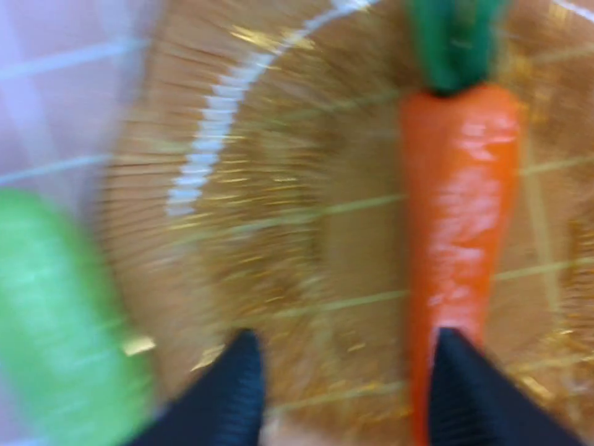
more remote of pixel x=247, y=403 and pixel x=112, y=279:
pixel x=112, y=279
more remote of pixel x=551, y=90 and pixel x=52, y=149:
pixel x=52, y=149
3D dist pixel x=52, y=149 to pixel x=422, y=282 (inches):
5.8
